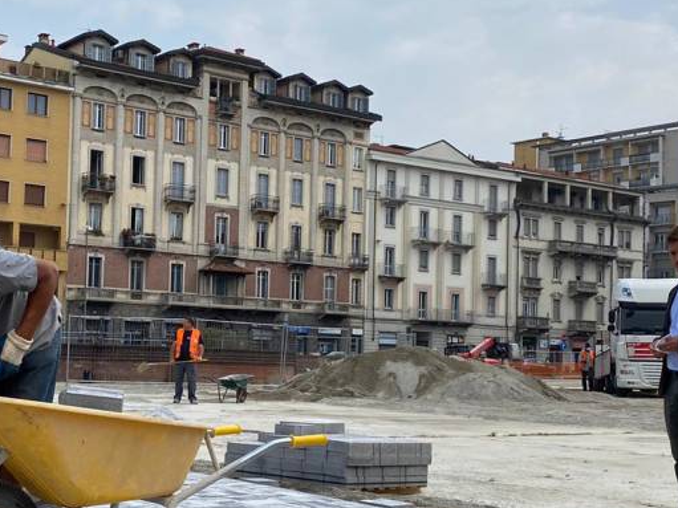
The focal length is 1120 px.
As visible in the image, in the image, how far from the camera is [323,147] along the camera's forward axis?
6467 cm

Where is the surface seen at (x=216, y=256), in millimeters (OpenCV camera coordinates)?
(-6460, 134, 58964)

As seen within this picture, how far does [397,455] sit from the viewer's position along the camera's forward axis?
855 cm

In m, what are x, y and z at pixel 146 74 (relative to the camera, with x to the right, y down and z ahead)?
(-9.87, -9.19, 57.19)

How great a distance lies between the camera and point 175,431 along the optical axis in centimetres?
448

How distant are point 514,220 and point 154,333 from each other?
38.8 metres

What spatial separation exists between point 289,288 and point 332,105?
36.0ft

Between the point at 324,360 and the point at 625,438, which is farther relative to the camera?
the point at 324,360

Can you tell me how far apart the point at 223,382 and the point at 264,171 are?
3804cm

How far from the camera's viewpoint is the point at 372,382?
29.2 metres

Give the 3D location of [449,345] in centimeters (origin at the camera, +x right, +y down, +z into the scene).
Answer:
(630, 530, 6536)

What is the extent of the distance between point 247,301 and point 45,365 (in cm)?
5520

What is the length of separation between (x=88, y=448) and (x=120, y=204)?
5336cm

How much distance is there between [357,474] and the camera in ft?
27.8

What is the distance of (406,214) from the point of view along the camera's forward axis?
6858 cm

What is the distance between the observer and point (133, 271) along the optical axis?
185 feet

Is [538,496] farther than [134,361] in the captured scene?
No

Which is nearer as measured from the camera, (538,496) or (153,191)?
(538,496)

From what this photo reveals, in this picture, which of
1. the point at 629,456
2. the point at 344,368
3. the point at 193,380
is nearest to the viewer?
the point at 629,456

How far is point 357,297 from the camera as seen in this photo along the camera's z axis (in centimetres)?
6558

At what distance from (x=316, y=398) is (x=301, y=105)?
3727 centimetres

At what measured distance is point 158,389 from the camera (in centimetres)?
3152

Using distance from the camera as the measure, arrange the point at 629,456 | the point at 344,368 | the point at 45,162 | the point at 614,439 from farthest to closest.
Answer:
the point at 45,162 > the point at 344,368 > the point at 614,439 > the point at 629,456
